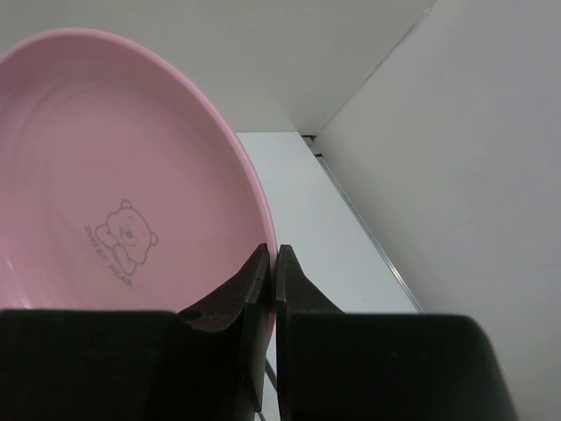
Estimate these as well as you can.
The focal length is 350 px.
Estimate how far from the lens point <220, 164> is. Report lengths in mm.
Close to 161 mm.
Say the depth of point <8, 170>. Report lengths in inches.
Somewhere near 7.8 in.
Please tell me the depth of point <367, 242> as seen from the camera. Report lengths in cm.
Point <367, 242> sits about 68.8 cm away.
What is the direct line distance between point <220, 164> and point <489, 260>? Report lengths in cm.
Around 62.0 cm.
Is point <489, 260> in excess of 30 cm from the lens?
Yes.
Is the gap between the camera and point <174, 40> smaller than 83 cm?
Yes.
